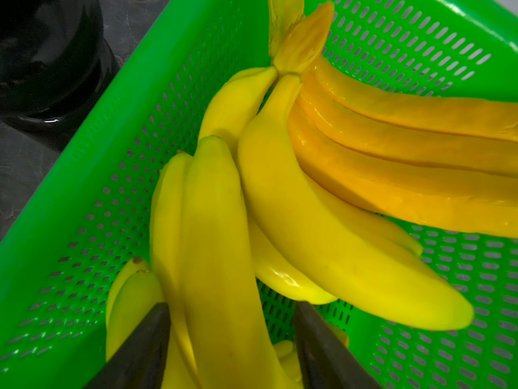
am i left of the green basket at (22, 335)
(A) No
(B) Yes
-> A
